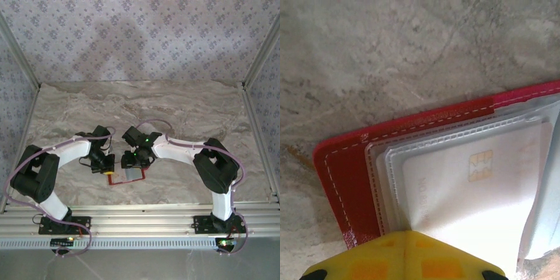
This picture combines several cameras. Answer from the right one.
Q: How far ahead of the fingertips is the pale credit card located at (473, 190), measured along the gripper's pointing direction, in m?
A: 0.006
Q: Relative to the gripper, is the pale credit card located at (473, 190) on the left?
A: nope
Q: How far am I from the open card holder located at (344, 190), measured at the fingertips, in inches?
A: 1.3
